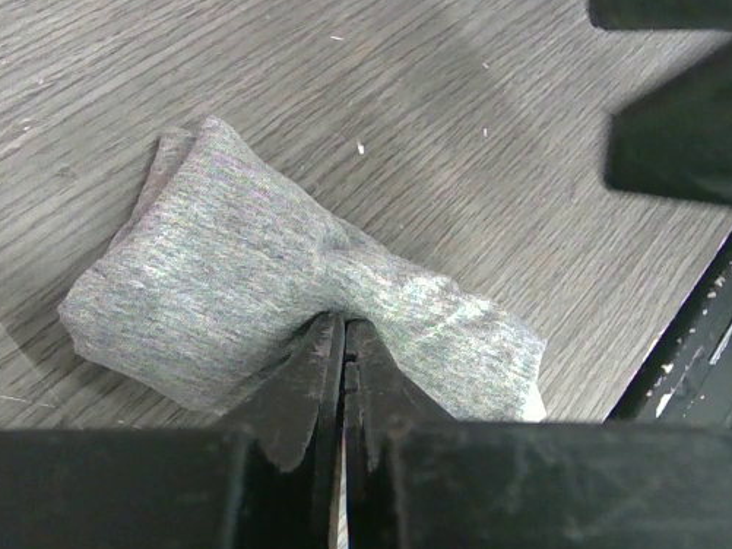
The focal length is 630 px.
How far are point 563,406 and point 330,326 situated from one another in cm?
11.3

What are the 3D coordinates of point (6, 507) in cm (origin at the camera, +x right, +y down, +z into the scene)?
(-1.8, 1.2, 3.2)

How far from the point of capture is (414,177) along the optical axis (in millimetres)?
192

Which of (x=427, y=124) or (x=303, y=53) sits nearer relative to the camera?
(x=303, y=53)

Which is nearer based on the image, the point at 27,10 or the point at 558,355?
the point at 27,10

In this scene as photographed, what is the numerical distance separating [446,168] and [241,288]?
9.3cm

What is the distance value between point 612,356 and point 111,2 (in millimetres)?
196

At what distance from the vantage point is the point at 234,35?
166mm

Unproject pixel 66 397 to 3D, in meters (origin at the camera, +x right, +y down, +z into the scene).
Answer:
(-0.066, 0.027, 0.137)

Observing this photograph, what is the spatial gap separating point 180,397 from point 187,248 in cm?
3.2

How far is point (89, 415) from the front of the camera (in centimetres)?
13.9

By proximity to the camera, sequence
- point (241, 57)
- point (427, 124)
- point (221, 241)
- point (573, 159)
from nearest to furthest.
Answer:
point (221, 241)
point (241, 57)
point (427, 124)
point (573, 159)

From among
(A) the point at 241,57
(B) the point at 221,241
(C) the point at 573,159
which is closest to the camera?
(B) the point at 221,241

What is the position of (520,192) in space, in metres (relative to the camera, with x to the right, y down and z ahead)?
(0.052, -0.028, 0.214)

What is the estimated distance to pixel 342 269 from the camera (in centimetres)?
13.7

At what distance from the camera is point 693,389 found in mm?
251

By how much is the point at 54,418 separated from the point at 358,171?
10.1 cm

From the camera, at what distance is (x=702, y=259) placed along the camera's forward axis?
0.26m

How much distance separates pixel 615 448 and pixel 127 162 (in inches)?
5.47

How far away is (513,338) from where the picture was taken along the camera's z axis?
152 mm

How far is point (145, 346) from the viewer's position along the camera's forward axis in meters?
0.12

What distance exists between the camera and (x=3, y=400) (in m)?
0.13

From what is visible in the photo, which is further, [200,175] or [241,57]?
[241,57]
